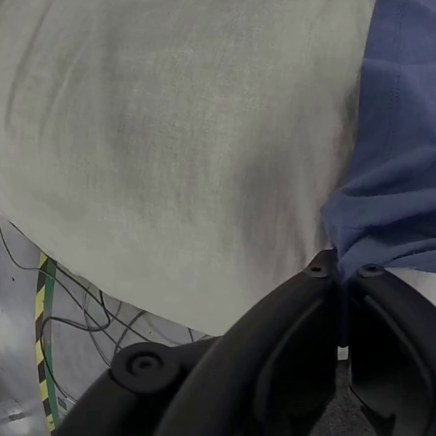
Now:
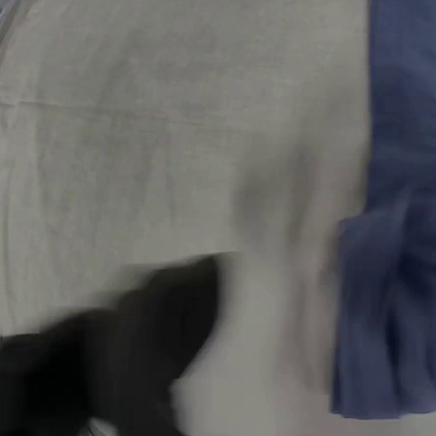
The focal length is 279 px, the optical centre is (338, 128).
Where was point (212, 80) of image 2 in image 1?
out of view
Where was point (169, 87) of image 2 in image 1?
out of view
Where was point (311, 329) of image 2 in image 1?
out of view
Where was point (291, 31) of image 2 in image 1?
out of view
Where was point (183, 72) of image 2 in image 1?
out of view
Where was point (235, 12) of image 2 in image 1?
out of view
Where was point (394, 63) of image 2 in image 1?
out of view
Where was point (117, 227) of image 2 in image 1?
out of view
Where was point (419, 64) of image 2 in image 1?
out of view
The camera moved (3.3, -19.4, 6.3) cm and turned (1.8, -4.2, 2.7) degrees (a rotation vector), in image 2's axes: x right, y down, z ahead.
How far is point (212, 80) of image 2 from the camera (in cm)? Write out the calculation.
Match in image 1: out of view, so can't triangulate
Estimated depth ~ 18.2 cm
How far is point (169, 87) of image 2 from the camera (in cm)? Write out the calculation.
Match in image 1: out of view, so can't triangulate
Estimated depth ~ 18.0 cm
